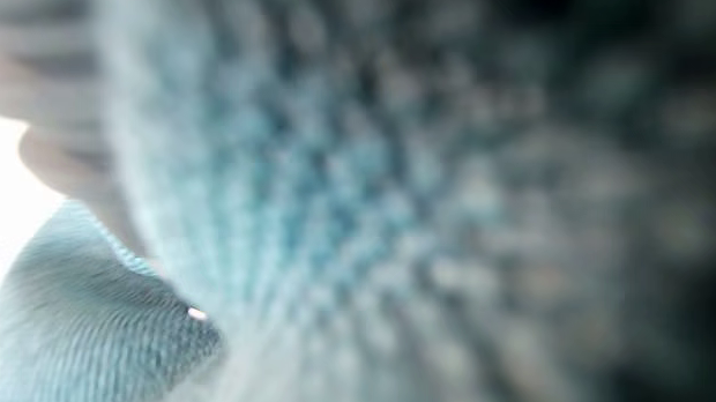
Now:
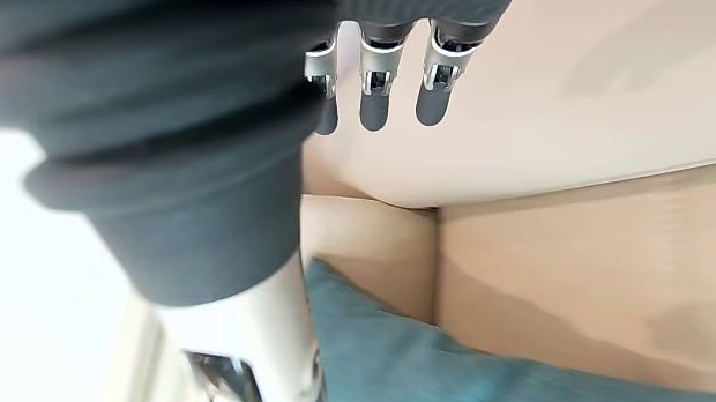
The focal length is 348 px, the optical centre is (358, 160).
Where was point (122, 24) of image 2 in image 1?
moved
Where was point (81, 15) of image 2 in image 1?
moved
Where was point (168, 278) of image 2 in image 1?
moved
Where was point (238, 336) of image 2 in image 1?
moved
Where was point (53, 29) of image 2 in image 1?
moved
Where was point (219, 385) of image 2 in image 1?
moved
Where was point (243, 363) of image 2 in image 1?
moved
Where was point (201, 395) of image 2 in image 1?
moved
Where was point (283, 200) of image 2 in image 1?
on the gripper
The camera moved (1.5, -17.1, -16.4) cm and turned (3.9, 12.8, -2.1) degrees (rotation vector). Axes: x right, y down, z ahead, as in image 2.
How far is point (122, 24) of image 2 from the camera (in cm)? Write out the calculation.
Match in image 1: it moved, so can't triangulate
Depth by eye ~ 4.5 cm
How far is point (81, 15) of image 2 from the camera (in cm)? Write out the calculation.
Match in image 1: it moved, so can't triangulate
Depth by eye ~ 4.3 cm
